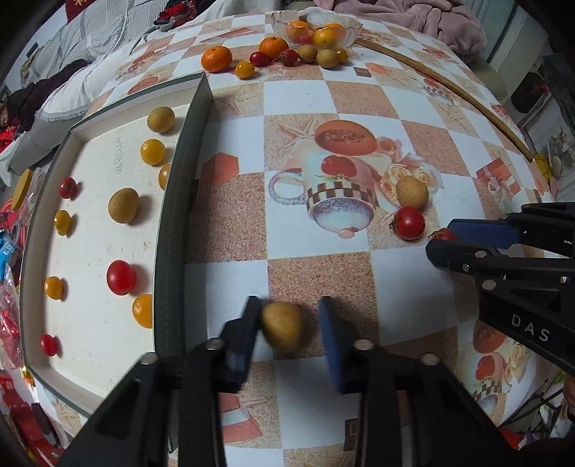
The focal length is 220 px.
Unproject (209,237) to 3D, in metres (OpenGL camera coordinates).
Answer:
(-0.052, 0.005, -0.139)

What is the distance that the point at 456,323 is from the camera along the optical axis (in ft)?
0.393

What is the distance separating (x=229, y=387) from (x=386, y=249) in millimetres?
121

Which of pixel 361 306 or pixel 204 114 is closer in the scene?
pixel 361 306

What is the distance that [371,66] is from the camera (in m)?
0.204

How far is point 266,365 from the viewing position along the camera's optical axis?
4.58 inches

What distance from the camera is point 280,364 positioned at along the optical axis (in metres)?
0.116

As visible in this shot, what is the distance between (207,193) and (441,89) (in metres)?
0.340

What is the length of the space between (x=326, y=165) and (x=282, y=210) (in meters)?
0.049

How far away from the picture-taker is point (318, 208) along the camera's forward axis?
144 millimetres

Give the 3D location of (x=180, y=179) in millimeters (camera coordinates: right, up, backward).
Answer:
(-71, 42, -127)

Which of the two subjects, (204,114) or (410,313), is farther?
(204,114)

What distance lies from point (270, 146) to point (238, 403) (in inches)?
7.16

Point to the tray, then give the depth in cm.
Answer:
(172,230), 11.8 cm

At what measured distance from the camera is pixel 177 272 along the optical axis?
0.122m

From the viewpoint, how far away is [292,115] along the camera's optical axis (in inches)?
6.70

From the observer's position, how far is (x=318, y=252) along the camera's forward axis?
0.136 meters

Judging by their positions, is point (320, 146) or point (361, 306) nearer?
point (361, 306)

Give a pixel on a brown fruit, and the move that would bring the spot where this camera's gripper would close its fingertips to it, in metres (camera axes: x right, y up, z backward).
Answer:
(281,325), offset (-0.003, -0.004, 0.029)
